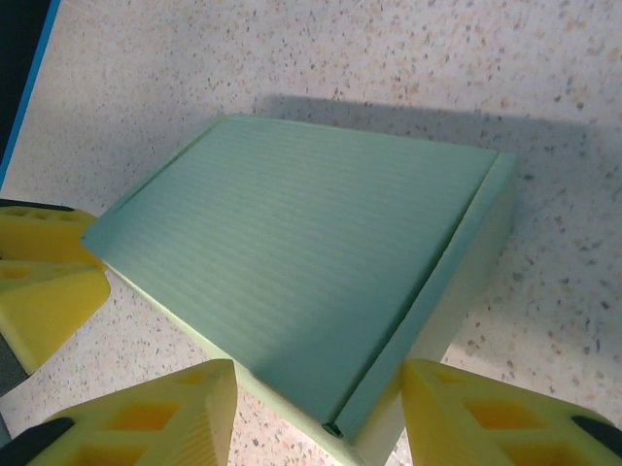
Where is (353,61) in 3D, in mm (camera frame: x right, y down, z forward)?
(22, -96, 208)

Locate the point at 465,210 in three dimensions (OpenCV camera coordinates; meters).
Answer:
(0.044, -0.008, 0.111)

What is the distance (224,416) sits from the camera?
3.36 inches

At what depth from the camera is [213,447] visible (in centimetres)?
7.7

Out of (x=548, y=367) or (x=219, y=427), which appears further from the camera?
(x=548, y=367)

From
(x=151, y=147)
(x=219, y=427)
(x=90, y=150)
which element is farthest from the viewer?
(x=90, y=150)

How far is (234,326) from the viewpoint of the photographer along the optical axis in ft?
0.361

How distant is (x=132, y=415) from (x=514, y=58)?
0.184 m

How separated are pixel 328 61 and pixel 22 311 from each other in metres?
0.189

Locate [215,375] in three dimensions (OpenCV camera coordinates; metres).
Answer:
(-0.021, 0.030, 0.081)

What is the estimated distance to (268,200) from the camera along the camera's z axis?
0.469 feet

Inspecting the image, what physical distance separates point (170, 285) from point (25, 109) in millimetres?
606

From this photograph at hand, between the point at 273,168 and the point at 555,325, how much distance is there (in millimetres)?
121

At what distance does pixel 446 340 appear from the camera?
127 millimetres

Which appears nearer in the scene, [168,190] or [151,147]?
[168,190]

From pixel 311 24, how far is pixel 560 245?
0.186m

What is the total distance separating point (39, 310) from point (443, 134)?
17.5cm

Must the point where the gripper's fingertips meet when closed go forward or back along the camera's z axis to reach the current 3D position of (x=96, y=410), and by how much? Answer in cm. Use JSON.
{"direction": "back", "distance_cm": 2.6}

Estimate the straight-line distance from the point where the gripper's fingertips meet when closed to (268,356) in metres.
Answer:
0.015

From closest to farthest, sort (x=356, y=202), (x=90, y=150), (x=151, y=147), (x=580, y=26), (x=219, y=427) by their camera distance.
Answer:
(x=219, y=427)
(x=356, y=202)
(x=580, y=26)
(x=151, y=147)
(x=90, y=150)

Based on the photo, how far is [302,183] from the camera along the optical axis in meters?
0.142

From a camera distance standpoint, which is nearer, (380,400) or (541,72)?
(380,400)

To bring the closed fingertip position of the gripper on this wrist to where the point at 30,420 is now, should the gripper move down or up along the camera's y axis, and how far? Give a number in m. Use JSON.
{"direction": "down", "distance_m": 0.141}

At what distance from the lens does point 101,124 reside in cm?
37.9

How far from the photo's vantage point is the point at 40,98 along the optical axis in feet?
1.654

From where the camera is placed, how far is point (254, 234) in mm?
133

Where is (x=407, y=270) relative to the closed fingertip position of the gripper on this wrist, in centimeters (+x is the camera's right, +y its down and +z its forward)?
(2.4, -2.6, 1.0)
